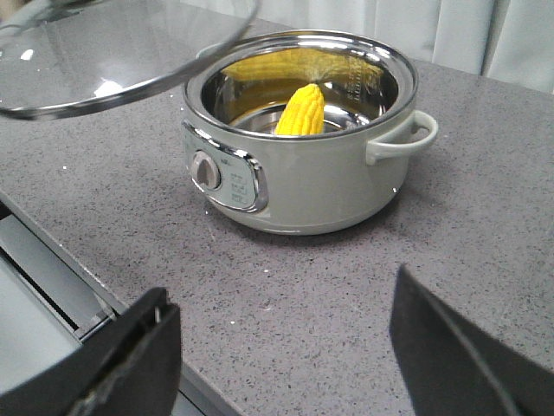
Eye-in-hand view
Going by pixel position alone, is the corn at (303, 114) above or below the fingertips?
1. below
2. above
2.

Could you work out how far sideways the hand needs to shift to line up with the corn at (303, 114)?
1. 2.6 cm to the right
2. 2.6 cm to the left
1.

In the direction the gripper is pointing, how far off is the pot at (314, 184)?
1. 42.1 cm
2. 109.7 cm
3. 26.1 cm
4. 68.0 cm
3.

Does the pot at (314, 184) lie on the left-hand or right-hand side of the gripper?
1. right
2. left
1.

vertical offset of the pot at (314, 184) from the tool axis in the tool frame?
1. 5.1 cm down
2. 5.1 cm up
1.

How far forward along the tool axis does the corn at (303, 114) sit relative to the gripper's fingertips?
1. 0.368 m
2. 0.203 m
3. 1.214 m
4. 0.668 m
1.

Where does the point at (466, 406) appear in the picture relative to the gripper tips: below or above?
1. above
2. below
2.

